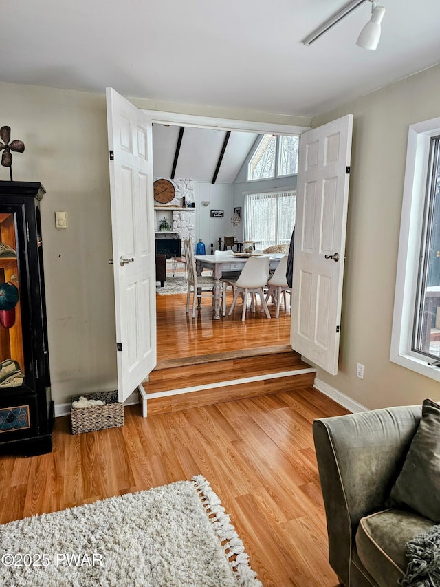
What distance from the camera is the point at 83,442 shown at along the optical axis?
2689 mm

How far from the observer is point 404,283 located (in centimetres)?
257

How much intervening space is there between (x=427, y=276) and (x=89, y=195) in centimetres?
242

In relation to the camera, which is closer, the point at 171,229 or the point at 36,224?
the point at 36,224

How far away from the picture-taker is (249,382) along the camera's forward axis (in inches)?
135

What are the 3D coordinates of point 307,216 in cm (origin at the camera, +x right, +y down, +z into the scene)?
(75, -66, 337)

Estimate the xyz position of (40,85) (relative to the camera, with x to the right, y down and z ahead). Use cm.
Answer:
(-123, -142, 268)

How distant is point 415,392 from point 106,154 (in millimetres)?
2713

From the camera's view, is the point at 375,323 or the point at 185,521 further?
the point at 375,323

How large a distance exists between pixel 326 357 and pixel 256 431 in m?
0.83

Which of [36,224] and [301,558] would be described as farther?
[36,224]

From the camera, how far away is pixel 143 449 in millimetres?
2598

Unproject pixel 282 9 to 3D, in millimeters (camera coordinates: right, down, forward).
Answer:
(271, -1233, 1707)

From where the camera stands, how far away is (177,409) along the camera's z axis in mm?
3162

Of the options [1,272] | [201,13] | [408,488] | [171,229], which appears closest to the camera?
[408,488]

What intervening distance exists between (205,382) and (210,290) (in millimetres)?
3868

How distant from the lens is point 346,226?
3123 mm

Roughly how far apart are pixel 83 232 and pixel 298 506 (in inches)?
90.1

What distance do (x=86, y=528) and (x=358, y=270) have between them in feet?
7.97

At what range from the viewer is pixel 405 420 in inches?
60.1

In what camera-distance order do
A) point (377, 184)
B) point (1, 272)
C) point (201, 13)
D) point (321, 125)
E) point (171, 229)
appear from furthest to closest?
point (171, 229) → point (321, 125) → point (377, 184) → point (1, 272) → point (201, 13)

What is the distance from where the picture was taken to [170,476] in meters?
2.31

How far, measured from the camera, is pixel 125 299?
2.59 metres
